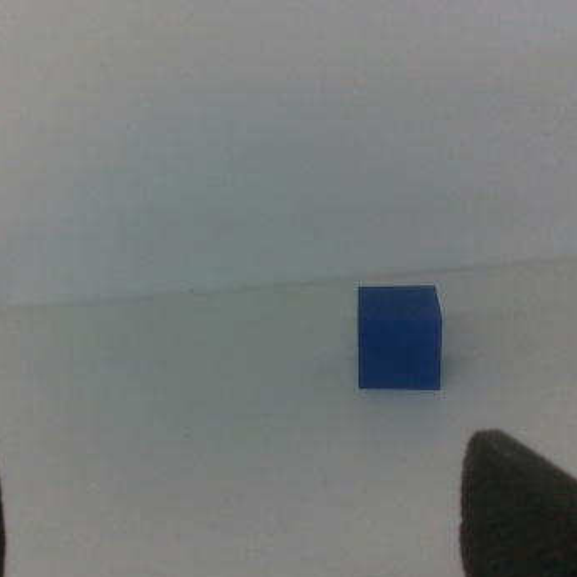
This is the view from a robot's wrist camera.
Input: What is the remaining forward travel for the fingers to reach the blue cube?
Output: 32.7 centimeters
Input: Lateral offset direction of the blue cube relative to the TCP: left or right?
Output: Right
